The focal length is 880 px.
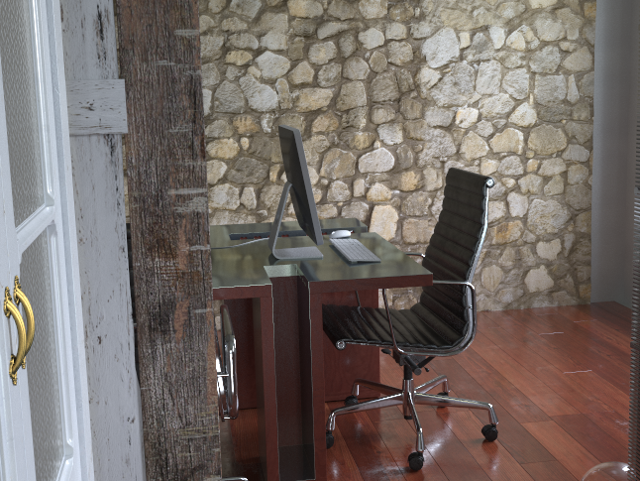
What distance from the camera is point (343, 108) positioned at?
194 inches

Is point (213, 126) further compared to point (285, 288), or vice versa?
point (213, 126)

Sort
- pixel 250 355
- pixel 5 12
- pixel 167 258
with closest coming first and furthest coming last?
pixel 5 12
pixel 167 258
pixel 250 355

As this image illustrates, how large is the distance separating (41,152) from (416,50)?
3.72 metres

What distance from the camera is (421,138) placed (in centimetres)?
502

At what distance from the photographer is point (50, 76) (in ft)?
5.00

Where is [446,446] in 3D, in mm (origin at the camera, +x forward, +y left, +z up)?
(3346, -480, -782)

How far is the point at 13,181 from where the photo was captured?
1226 millimetres

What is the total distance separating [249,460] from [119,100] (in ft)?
5.77

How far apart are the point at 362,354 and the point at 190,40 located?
7.10 feet

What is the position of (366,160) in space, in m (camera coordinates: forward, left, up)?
(4.98, -0.26, 0.46)

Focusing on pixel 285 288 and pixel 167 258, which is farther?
pixel 285 288

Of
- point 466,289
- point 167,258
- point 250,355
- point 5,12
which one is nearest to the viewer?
point 5,12

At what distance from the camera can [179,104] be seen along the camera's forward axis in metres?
1.96

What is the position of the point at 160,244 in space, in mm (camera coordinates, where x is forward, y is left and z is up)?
(2008, 366, -9)

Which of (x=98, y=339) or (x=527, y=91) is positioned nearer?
(x=98, y=339)

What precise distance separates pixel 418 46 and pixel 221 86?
114 cm

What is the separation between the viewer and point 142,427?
2081 millimetres

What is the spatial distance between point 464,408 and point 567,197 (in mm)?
1978

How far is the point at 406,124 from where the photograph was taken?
4.99m

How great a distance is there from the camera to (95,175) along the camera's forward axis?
1.97 meters

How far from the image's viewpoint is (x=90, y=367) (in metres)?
2.04

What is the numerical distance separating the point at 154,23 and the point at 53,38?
0.41m
